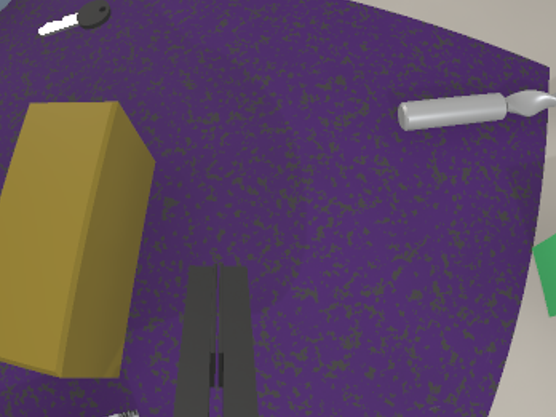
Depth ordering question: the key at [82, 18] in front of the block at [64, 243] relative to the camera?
No.
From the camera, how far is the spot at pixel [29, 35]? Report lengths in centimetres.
21.2 centimetres from the camera.
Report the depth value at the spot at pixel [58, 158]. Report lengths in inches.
Its depth is about 5.1 inches.
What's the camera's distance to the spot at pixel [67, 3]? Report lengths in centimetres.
Maybe 21.9 centimetres.
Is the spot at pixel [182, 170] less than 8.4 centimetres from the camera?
No.
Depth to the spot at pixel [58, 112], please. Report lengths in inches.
About 5.3 inches.
